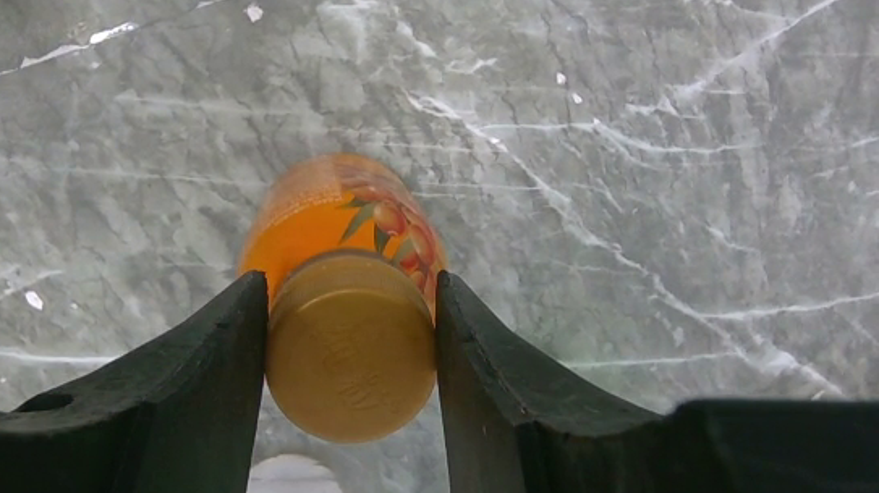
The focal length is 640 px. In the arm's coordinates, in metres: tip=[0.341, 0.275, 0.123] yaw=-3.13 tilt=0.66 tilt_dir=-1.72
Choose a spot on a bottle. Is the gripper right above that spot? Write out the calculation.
Bottle: at (348, 252)
Spot straight below the gripper: (350, 288)
Offset right in the image ≈ 0.000 m
Offset up in the image ≈ 0.008 m
Image right, in the arm's axes = (cos(yaw), sin(yaw)) = (cos(-3.13), sin(-3.13)) = (-1.000, -0.012)
Image up, in the arm's axes = (-sin(yaw), cos(yaw)) = (0.012, -1.000)
Move = offset right * image right + offset up * image up = 0.000 * (-1.000, -0.012) + 0.008 * (0.012, -1.000) = (0.000, -0.008) m
Target = tip + move = (0.341, 0.275) + (0.000, -0.008) = (0.341, 0.267) m
Length of the move = sqrt(0.000^2 + (-0.008)^2) = 0.008 m
Lined up (within 0.02 m)? 0.008 < 0.02, so yes
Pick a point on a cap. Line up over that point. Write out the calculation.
Cap: at (352, 359)
Spot straight below the gripper: (350, 288)
Offset right in the image ≈ -0.001 m
Offset up in the image ≈ -0.011 m
Image right, in the arm's axes = (cos(yaw), sin(yaw)) = (cos(-3.13), sin(-3.13)) = (-1.000, -0.012)
Image up, in the arm's axes = (-sin(yaw), cos(yaw)) = (0.012, -1.000)
Move = offset right * image right + offset up * image up = -0.001 * (-1.000, -0.012) + (-0.011) * (0.012, -1.000) = (0.001, 0.011) m
Target = tip + move = (0.341, 0.275) + (0.001, 0.011) = (0.342, 0.286) m
Length of the move = sqrt(0.001^2 + 0.011^2) = 0.011 m
Lined up before moving (within 0.02 m)? 0.011 < 0.02, so yes
